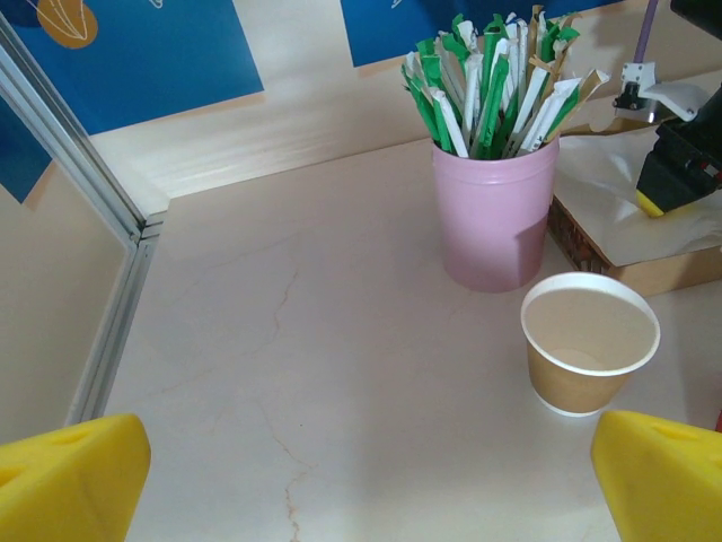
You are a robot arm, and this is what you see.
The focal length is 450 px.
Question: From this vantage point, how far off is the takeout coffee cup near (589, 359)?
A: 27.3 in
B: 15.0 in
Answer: B

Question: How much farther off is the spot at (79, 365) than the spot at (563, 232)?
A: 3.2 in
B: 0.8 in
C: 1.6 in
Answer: A

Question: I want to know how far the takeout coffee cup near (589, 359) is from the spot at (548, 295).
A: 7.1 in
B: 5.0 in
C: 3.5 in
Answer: C

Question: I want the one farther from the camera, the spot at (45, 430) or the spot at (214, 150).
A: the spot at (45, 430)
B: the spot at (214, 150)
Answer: B

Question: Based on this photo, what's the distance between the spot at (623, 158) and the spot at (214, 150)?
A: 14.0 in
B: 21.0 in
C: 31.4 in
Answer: B

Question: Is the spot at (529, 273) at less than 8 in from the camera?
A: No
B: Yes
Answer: A

